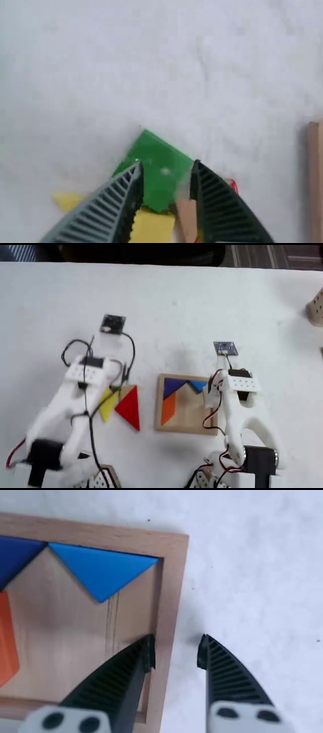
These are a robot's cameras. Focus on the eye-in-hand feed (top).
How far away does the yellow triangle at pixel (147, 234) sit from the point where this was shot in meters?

0.146 m

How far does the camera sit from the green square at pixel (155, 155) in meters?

0.145 m

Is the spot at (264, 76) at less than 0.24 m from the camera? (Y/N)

Y

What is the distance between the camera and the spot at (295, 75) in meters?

0.151 m

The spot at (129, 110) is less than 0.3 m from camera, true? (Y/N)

Y

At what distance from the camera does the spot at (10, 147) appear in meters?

0.152 m

